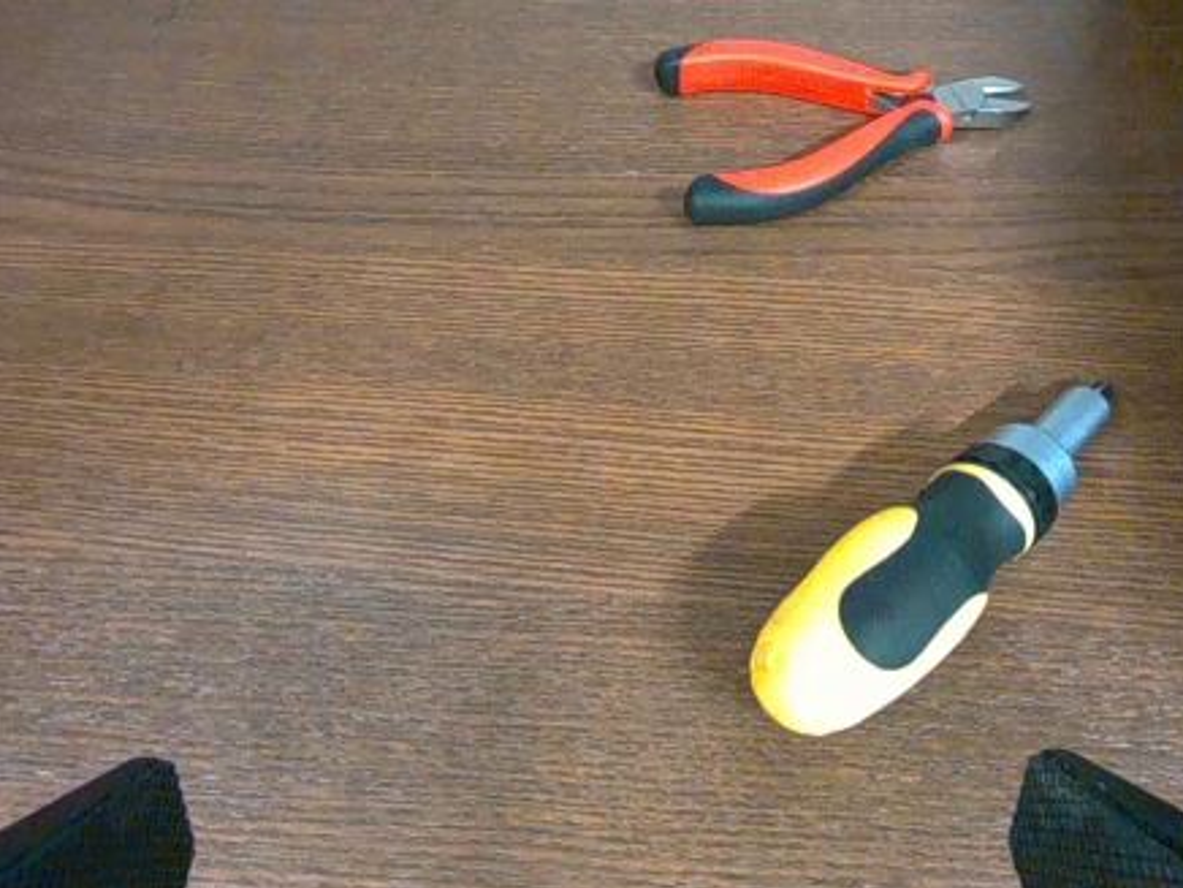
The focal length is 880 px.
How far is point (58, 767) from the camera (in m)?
0.18
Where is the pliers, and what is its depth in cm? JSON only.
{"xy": [921, 109], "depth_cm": 25.2}
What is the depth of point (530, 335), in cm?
23.4
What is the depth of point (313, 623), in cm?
19.8
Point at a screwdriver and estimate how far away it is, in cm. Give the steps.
Position in the image: (880, 612)
Endpoints: (896, 505), (986, 596)
Size in pixels = sqrt((986 - 896)**2 + (596 - 505)**2) = 128 px
Physical size ~ 2.4 cm
Depth = focal length * physical size / size in pixels = 880 * 2.4 / 128 = 16.5 cm
